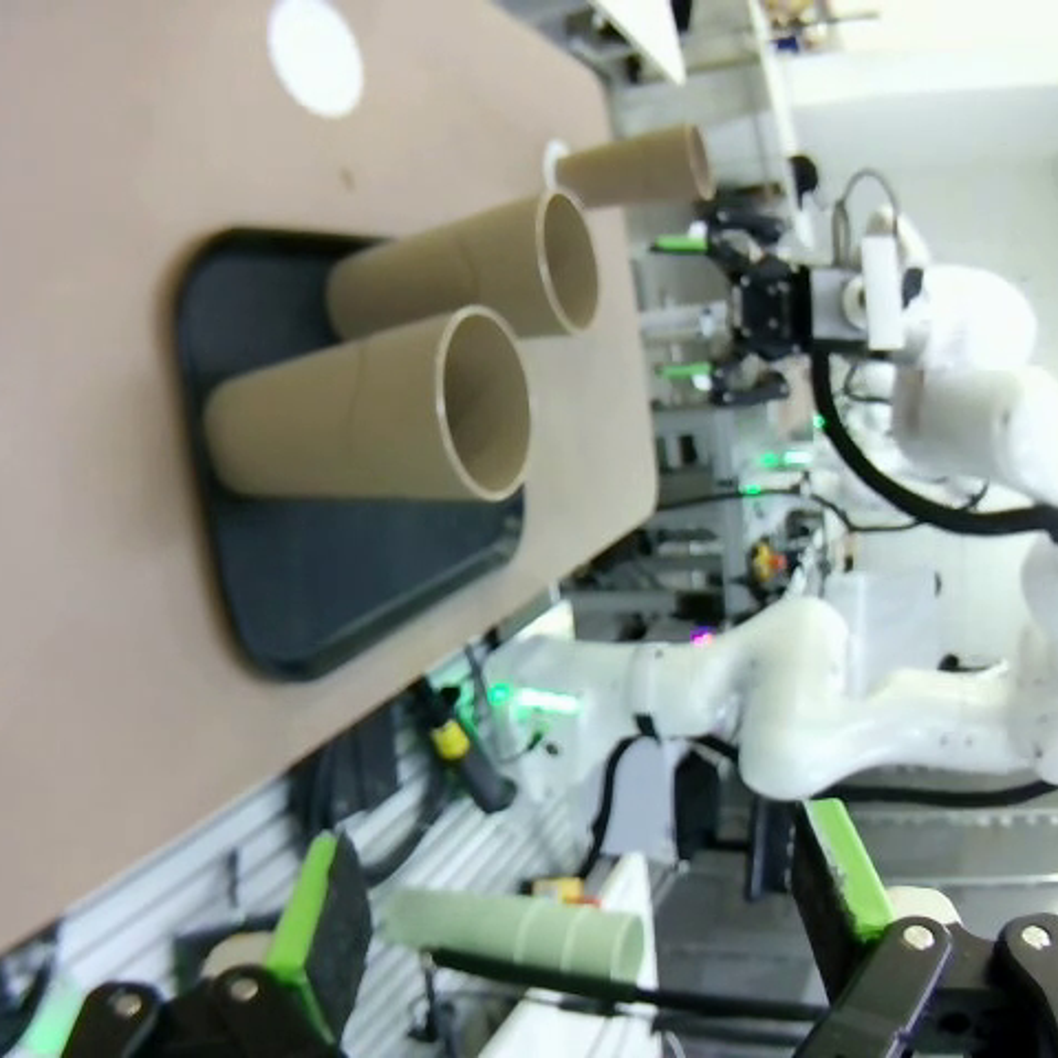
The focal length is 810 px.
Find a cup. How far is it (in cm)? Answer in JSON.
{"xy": [404, 413], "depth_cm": 32.4}
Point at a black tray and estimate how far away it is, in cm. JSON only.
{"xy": [320, 574], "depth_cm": 48.4}
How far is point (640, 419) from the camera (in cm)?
100.9
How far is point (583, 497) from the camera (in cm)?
84.2
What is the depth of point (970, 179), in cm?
395.8
